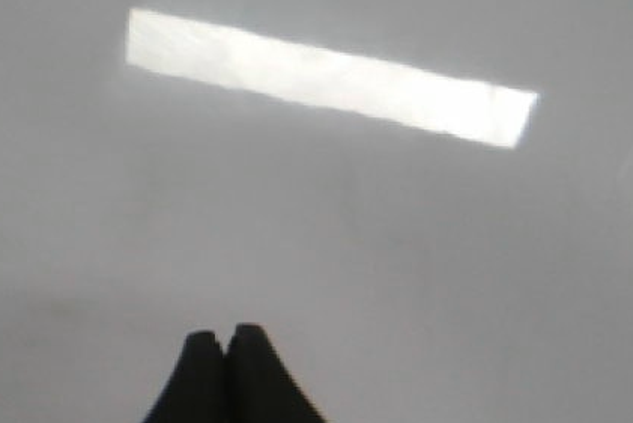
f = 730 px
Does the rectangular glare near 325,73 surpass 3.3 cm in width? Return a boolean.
False
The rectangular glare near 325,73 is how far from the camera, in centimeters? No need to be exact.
Approx. 22 cm.
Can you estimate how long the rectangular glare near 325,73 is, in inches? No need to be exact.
Approx. 5 in.
